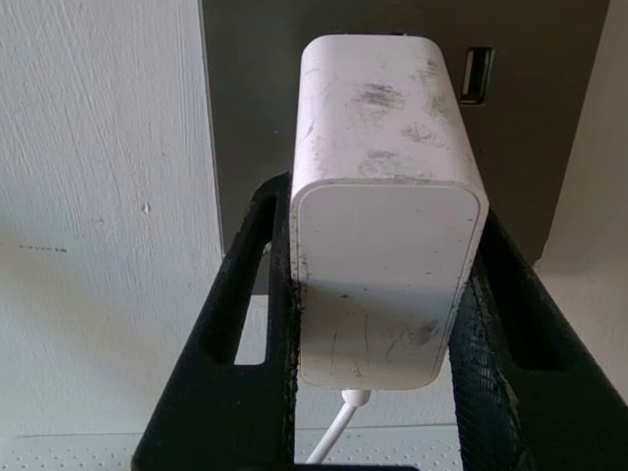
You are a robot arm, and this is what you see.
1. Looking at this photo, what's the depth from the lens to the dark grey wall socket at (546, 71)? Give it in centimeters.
12.9 cm.
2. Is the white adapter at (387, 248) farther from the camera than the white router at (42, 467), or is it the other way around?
The white router.
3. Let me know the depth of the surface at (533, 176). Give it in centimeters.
14.3 cm.
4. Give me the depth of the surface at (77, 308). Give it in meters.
0.173 m.
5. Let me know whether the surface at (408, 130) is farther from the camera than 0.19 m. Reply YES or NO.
NO.
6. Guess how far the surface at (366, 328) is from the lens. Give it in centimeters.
11.1 cm.
